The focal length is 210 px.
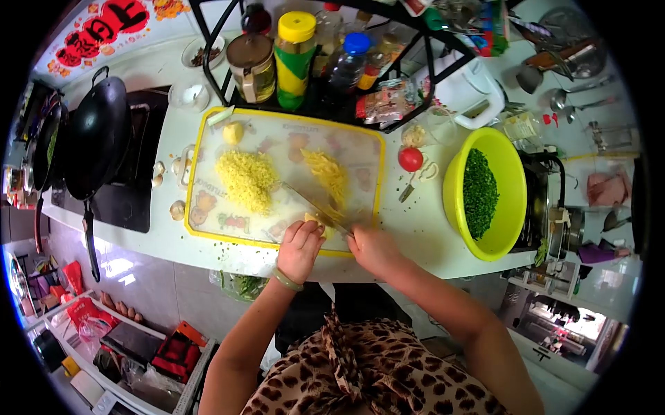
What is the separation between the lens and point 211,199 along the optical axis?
0.420 metres

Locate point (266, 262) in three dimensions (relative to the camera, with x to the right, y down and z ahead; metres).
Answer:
(-0.130, 0.126, 0.458)

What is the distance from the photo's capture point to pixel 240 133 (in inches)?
16.07

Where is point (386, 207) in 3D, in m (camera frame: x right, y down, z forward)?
(0.150, 0.002, 0.498)

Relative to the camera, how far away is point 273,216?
44.8cm

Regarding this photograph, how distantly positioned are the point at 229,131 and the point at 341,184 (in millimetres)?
257

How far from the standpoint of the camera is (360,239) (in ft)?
1.216

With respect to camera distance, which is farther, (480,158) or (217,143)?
(480,158)

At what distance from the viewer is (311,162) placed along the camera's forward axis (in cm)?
44.7

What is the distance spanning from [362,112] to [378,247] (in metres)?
0.302

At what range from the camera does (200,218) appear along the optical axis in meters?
0.417

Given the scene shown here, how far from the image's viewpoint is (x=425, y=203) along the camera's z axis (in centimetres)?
51.6

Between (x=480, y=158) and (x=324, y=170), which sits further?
(x=480, y=158)

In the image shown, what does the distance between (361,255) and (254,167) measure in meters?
0.272

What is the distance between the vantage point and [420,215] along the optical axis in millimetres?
515

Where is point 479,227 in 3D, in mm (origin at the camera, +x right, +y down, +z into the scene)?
(461, 63, 504)

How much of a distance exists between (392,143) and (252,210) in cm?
37.2

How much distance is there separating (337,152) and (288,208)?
0.164 meters

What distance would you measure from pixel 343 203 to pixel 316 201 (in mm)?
61

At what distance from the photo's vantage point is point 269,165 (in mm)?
435
